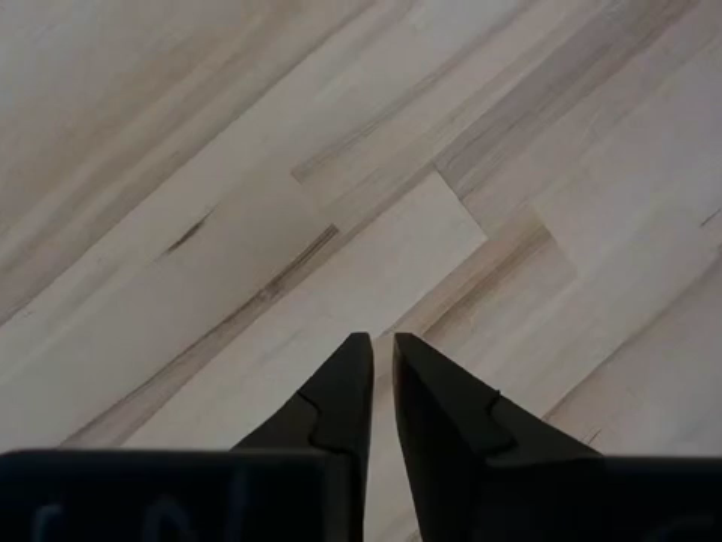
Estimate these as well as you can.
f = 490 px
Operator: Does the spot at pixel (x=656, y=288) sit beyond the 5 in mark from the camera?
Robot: yes
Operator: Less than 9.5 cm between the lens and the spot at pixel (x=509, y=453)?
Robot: yes
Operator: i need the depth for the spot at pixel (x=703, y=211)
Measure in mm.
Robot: Depth: 251 mm.
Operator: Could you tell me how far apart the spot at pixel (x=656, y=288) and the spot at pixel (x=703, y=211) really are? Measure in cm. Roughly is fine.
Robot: Best guess: 4 cm.
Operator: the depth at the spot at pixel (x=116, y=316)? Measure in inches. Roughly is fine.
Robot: It's 8 in away.
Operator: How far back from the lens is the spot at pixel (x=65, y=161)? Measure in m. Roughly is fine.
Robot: Approximately 0.18 m.
